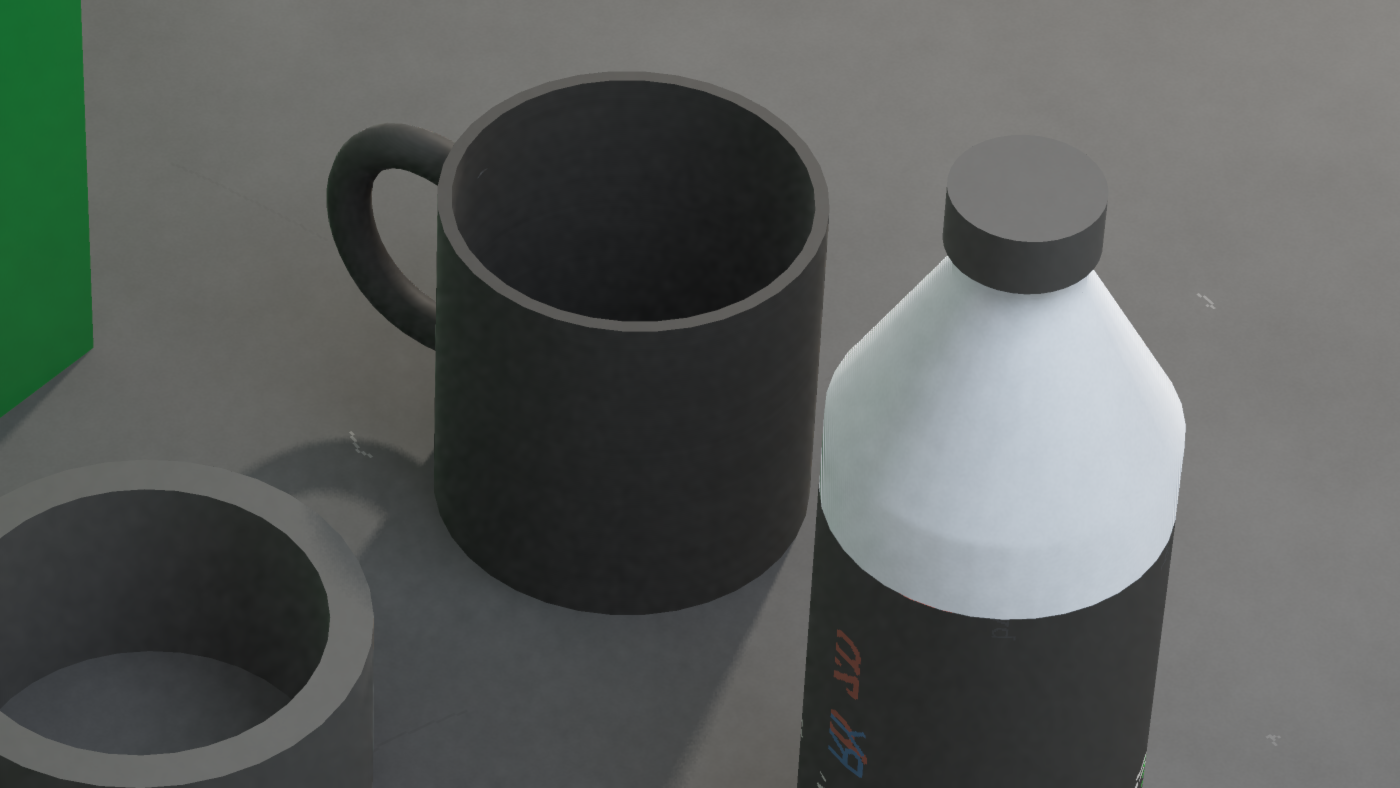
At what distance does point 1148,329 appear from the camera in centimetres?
144.1

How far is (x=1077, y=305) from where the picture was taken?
1.188 m

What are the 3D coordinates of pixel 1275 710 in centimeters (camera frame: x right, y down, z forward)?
(12.2, 6.7, 135.5)

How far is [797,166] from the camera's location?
135.6 centimetres

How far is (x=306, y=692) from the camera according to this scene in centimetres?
128.1

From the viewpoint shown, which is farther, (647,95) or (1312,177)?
(1312,177)

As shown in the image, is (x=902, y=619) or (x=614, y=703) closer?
(x=902, y=619)

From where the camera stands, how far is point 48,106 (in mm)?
1363

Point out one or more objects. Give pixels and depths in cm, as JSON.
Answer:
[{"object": "mug", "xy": [604, 408], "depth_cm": 132.7}]

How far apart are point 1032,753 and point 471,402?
0.174m

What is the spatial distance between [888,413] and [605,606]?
18.1 cm

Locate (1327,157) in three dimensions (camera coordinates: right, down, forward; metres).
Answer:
(0.146, -0.055, 1.487)

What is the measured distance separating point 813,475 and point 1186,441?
0.084 m

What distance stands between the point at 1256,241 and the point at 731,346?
18.9cm

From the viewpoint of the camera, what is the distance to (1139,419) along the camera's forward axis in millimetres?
1202

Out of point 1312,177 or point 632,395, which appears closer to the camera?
point 632,395

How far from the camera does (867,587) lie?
121.8 cm

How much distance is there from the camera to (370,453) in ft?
4.599
